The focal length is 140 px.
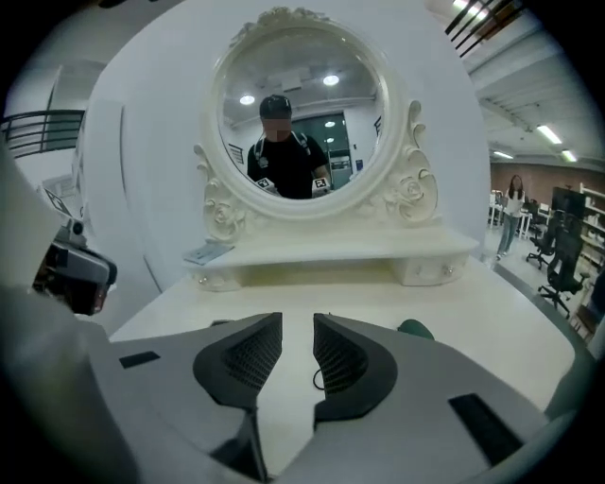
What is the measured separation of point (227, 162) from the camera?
13.19 inches

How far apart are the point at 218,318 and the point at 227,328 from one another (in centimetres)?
24.8

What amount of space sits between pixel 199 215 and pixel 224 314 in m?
0.359

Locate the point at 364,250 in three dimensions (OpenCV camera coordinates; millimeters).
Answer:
(119, 13, 254)

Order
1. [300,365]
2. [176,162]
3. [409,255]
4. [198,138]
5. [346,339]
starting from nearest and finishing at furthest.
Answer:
[346,339] → [300,365] → [409,255] → [198,138] → [176,162]

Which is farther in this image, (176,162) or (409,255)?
(176,162)

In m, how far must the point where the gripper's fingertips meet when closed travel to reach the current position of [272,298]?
0.216

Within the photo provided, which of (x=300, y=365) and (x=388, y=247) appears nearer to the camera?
(x=300, y=365)

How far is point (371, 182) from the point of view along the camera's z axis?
293mm

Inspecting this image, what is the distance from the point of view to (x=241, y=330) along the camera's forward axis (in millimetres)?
73

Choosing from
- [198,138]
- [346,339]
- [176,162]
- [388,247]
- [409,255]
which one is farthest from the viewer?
[176,162]

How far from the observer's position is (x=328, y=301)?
0.889 feet

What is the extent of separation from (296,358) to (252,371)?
0.428 feet

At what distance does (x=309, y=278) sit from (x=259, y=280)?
13.9cm

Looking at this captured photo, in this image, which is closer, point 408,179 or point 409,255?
point 409,255

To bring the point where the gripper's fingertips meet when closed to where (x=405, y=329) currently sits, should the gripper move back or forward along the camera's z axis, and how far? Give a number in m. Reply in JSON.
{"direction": "forward", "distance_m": 0.053}

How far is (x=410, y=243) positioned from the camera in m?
0.248

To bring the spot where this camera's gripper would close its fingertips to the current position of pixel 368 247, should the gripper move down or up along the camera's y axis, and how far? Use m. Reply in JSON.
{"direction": "up", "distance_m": 0.045}

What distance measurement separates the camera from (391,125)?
0.245 m

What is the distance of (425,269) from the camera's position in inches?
9.07

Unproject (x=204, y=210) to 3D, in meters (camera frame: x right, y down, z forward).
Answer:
(-0.302, -0.102, 0.395)

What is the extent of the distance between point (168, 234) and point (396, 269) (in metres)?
0.844

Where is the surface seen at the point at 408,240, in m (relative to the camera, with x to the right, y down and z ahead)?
(0.229, -0.005, 0.262)

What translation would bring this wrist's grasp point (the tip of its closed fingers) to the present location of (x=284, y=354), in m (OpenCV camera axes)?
(-0.017, 0.108, 0.067)

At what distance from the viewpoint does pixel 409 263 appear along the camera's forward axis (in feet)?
0.786

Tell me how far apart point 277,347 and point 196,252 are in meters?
0.406

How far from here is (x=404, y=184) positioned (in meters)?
0.283
